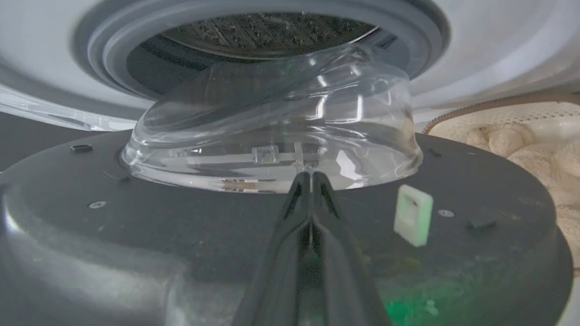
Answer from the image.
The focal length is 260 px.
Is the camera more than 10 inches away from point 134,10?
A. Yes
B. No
B
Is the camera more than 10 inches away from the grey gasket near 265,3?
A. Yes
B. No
B
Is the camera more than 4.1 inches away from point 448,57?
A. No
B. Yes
B
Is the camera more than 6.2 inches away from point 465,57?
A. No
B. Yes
B
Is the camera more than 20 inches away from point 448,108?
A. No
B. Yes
A
